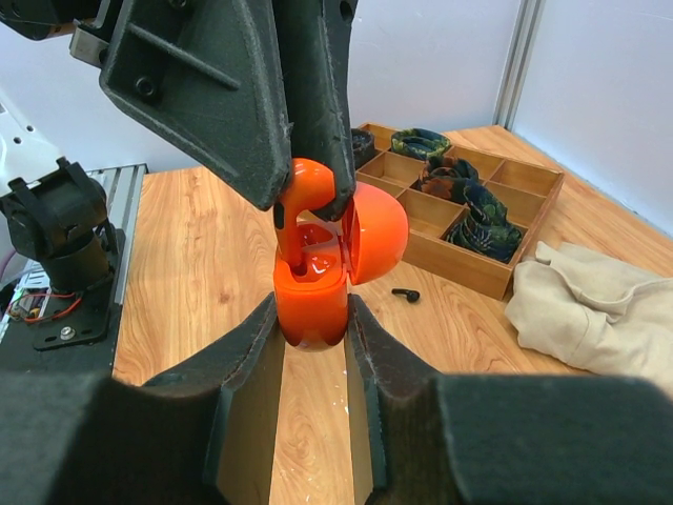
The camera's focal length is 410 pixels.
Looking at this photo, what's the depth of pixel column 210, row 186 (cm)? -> approximately 67.9 cm
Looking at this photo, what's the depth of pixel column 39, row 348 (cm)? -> approximately 41.7 cm
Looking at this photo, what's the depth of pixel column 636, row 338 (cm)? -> approximately 38.1 cm
